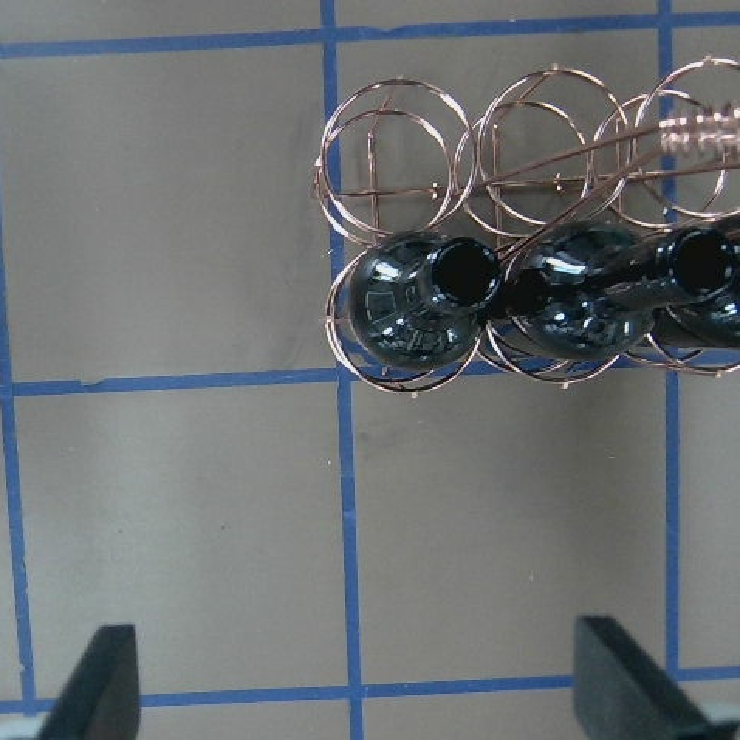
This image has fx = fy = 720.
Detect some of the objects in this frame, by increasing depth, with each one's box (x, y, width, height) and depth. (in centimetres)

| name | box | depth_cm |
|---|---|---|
| dark glass bottle | [348, 232, 152, 140] | 32.0 |
| dark glass bottle | [492, 223, 240, 138] | 33.0 |

